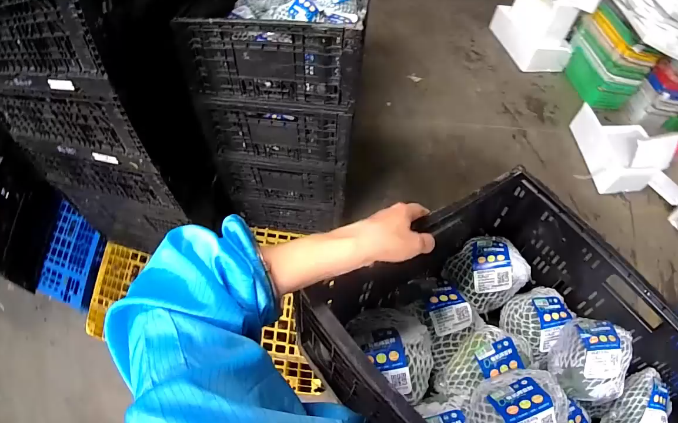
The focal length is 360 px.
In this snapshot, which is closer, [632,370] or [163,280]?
[163,280]

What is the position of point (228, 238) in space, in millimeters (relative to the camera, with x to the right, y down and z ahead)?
(-93, 25, 295)

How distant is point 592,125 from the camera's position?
181.2 cm

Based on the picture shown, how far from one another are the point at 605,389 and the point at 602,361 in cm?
5.5

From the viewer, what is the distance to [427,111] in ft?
6.914

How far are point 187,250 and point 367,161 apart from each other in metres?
1.859

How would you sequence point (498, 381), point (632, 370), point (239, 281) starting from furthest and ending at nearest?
point (632, 370)
point (498, 381)
point (239, 281)

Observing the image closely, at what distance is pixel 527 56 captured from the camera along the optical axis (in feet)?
7.720

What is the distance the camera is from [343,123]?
84.5 cm

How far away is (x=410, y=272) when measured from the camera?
1.884 ft

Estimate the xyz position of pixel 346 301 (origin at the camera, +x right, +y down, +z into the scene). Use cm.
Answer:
(0.8, 12.6, 49.5)

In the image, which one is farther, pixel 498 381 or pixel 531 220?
pixel 531 220

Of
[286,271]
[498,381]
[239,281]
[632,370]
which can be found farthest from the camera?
[632,370]

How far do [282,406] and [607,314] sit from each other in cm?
52.3

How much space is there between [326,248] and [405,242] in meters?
0.080

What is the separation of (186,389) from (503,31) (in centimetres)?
336.7

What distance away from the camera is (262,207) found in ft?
4.366

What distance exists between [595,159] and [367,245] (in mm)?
2196

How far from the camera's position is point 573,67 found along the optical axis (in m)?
2.320

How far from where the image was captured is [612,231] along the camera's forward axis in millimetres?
1898

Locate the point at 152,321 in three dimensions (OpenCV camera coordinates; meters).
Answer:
(-0.140, 0.085, 0.236)

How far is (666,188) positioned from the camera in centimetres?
181.0

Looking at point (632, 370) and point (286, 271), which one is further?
point (632, 370)
